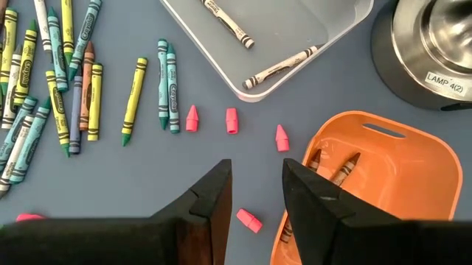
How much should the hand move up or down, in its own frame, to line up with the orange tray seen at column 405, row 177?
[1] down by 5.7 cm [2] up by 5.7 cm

[1] down by 5.7 cm

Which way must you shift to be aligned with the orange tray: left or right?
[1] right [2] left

[1] right

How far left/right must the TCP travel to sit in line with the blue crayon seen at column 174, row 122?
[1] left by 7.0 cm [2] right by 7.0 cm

[1] left by 7.0 cm

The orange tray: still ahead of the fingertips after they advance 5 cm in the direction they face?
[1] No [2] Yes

[2] Yes

